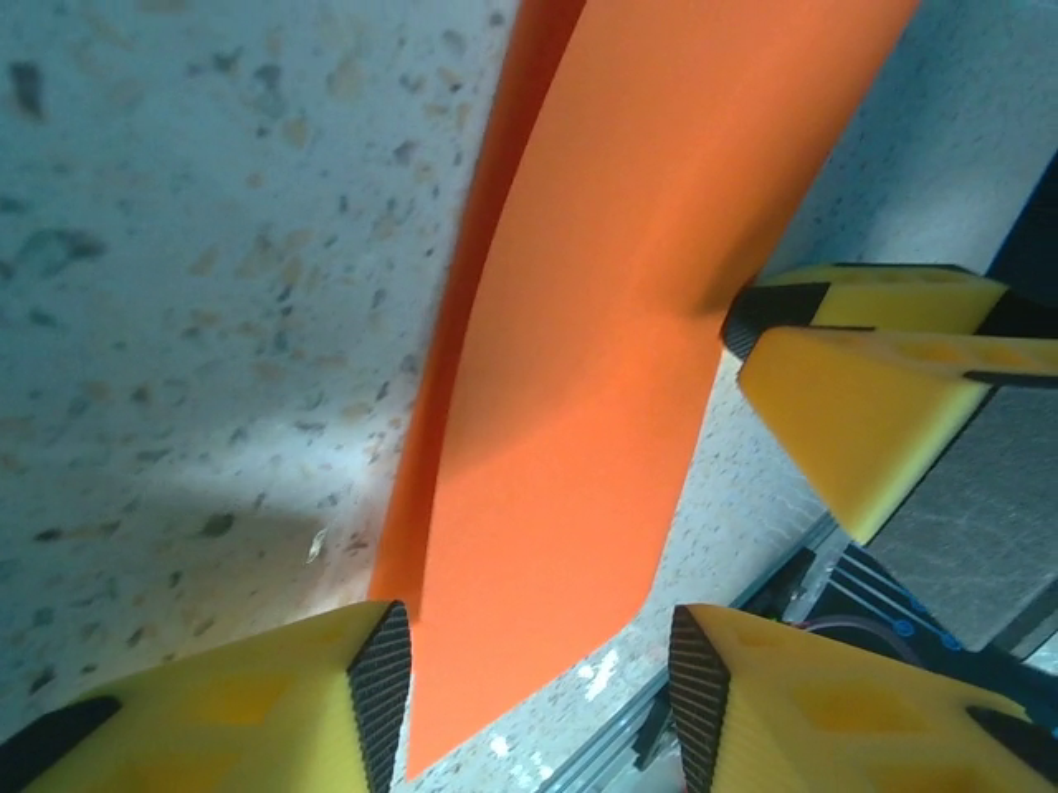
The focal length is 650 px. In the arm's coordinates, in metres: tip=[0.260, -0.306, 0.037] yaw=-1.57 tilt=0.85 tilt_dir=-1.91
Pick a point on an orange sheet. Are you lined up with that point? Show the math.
Orange sheet: pixel (691, 116)
Going straight down, the gripper lands at: (424, 531)
Gap right in the picture ≈ 0.061 m
Gap up in the picture ≈ 0.052 m
Picture right, in the arm's axes = (cos(yaw), sin(yaw)) = (cos(-1.57), sin(-1.57)) = (0.001, -1.000)
Picture up, in the arm's axes = (-sin(yaw), cos(yaw)) = (1.000, 0.001)
Move = gap right × picture right + gap up × picture up = 0.061 × (0.001, -1.000) + 0.052 × (1.000, 0.001) = (0.052, -0.061) m
Goal = tip + move = (0.260, -0.306) + (0.052, -0.061) = (0.312, -0.367) m
Length of the move = √(0.052² + (-0.061)²) = 0.080 m
Lined up (within 0.02 m)? 0.080 ≥ 0.02, so no
